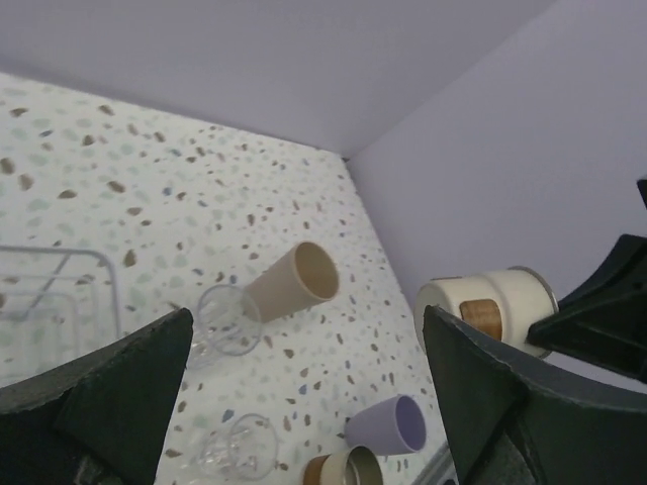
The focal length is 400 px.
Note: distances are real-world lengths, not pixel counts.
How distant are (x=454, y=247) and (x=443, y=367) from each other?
84.1cm

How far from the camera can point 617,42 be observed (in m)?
0.72

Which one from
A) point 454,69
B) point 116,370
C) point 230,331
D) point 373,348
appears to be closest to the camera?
point 116,370

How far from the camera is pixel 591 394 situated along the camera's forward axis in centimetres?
6.6

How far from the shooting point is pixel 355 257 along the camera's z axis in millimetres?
858

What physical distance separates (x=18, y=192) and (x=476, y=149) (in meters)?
0.83

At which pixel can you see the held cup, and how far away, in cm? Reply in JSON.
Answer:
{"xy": [485, 308], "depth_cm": 27.1}

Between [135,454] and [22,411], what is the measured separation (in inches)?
1.79

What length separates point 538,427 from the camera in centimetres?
6.6

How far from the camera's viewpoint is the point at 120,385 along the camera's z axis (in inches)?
3.82

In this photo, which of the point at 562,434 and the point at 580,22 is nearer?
the point at 562,434

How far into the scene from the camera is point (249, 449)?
476 millimetres

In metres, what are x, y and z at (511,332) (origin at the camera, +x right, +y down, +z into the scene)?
(0.126, 0.061, 0.272)

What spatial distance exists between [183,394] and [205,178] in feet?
1.10

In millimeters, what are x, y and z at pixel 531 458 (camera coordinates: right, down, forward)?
(36, 38, 69)

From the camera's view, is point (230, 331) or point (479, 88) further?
point (479, 88)

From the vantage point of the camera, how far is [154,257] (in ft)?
1.64

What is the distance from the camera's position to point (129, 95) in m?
0.58

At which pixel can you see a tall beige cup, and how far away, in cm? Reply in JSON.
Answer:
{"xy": [293, 283], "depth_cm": 49.3}
